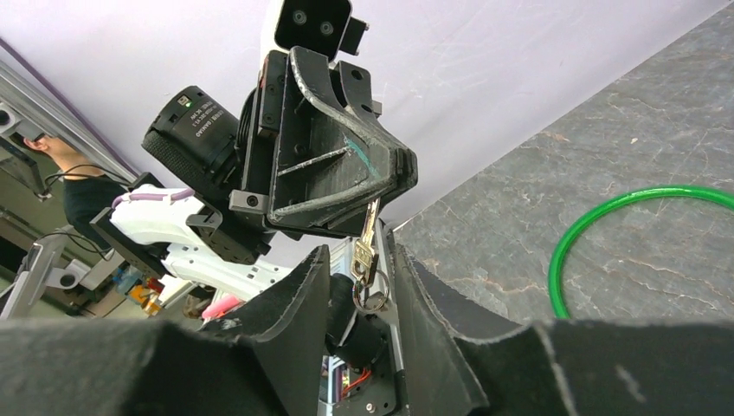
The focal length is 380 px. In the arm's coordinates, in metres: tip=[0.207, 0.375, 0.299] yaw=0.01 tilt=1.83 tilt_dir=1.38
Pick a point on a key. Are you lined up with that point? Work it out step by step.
Key: pixel (367, 237)
Going straight down, the gripper lands at: (362, 252)
Offset right in the picture ≈ 0.005 m
Offset up in the picture ≈ 0.002 m
Picture right, in the arm's axes = (cos(yaw), sin(yaw)) = (cos(0.01), sin(0.01)) = (1.000, 0.010)
Picture up, in the arm's axes = (-sin(yaw), cos(yaw)) = (-0.010, 1.000)
Move = offset right × picture right + offset up × picture up = 0.005 × (1.000, 0.010) + 0.002 × (-0.010, 1.000) = (0.005, 0.002) m
New position = tip + move = (0.207, 0.375) + (0.005, 0.002) = (0.212, 0.377) m
Distance to move = √(0.005² + 0.002²) = 0.005 m
Lined up (within 0.02 m)? 0.005 < 0.02, so yes
